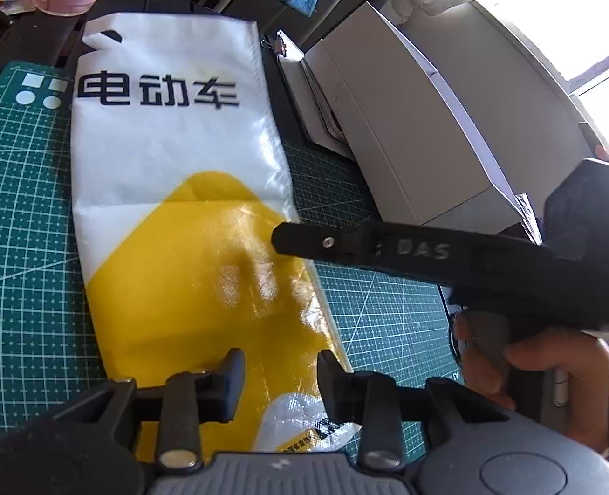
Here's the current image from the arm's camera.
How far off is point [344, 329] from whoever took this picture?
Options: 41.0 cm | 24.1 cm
24.1 cm
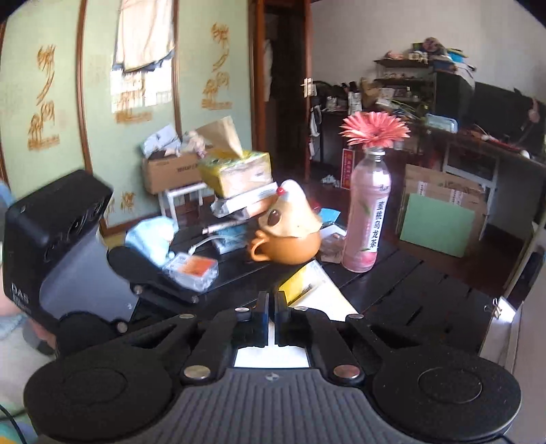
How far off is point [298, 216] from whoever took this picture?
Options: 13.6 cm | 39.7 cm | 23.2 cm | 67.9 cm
39.7 cm
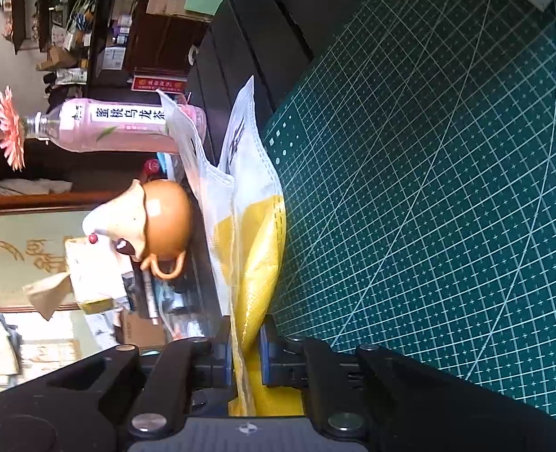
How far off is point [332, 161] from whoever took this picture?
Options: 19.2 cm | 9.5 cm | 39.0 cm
19.2 cm
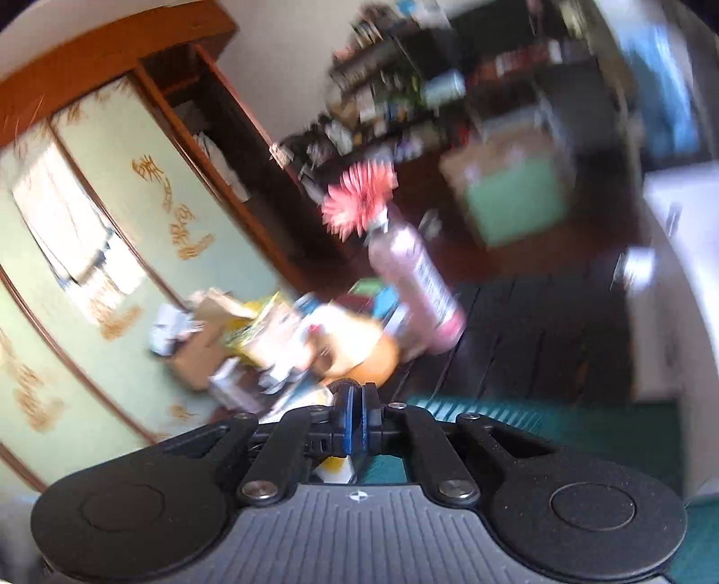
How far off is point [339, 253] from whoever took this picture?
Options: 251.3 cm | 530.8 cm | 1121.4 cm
251.3 cm
